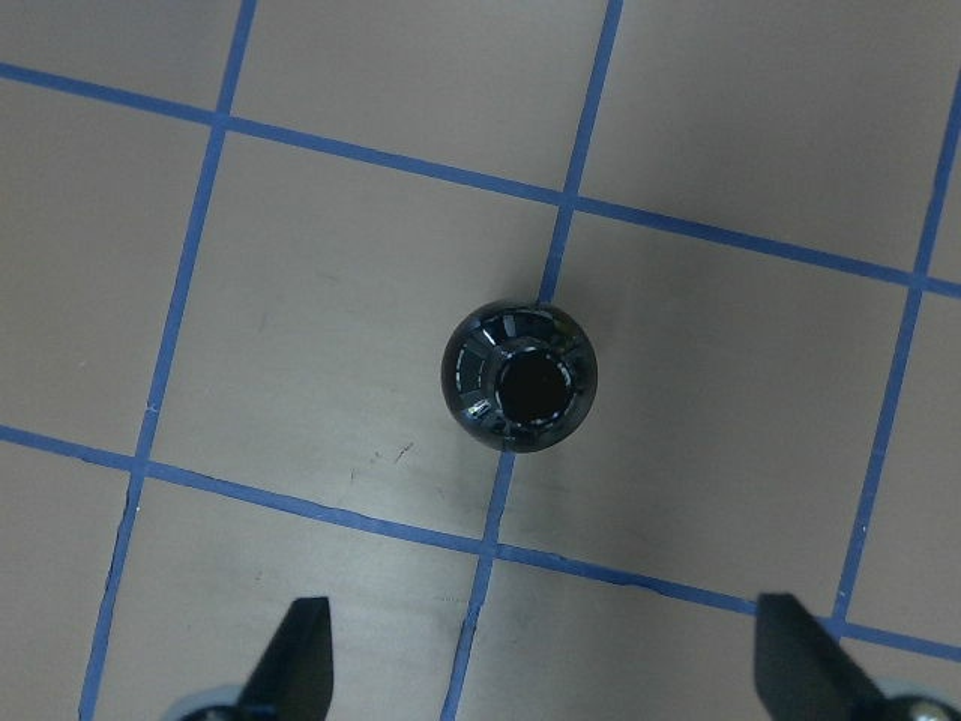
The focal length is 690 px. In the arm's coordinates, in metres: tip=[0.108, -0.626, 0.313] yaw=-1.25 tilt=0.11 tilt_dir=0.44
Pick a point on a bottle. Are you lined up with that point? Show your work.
Bottle: at (518, 368)
Going straight down, the gripper lands at: (509, 447)
Offset right in the image ≈ -0.002 m
Offset up in the image ≈ 0.055 m
Image right, in the arm's axes = (cos(yaw), sin(yaw)) = (cos(-1.25), sin(-1.25)) = (0.315, -0.949)
Image up, in the arm's axes = (-sin(yaw), cos(yaw)) = (0.949, 0.315)
Move = offset right × image right + offset up × image up = -0.002 × (0.315, -0.949) + 0.055 × (0.949, 0.315) = (0.052, 0.019) m
New position = tip + move = (0.108, -0.626) + (0.052, 0.019) = (0.160, -0.607) m
Length of the move = √(0.052² + 0.019²) = 0.055 m
Lined up (within 0.02 m)? 0.055 ≥ 0.02, so no
